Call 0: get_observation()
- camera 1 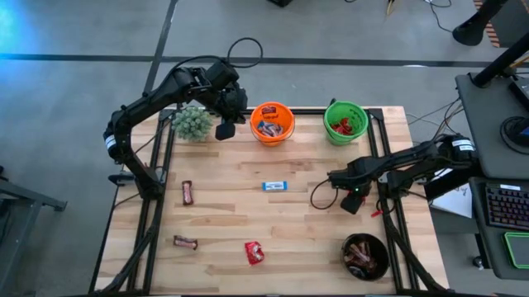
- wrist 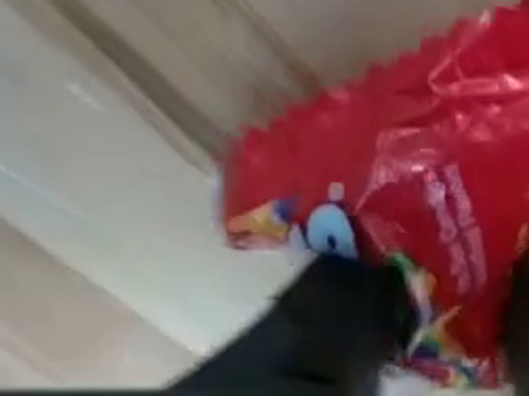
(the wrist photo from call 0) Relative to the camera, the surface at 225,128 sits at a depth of 10.9cm.
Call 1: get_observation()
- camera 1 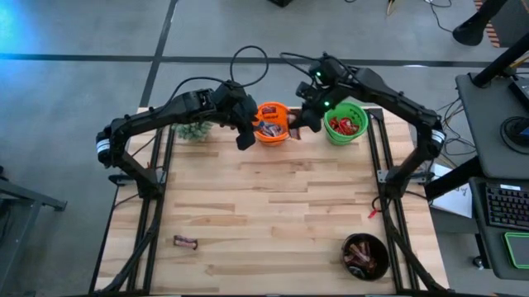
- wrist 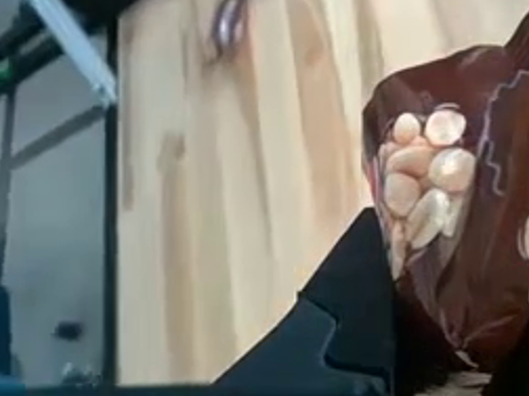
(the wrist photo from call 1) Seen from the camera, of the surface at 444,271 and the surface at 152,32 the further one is the surface at 152,32.
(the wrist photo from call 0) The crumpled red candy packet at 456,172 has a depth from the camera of 7.9cm.
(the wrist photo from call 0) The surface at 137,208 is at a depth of 12.2cm.
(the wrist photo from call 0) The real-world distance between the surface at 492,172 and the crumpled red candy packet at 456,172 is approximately 0.4cm.
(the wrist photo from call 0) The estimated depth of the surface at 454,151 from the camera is 7.8cm.
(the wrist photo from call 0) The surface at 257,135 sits 10.2cm from the camera.
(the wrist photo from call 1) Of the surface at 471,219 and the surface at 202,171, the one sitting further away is the surface at 202,171.
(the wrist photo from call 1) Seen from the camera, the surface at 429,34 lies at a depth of 50.4cm.
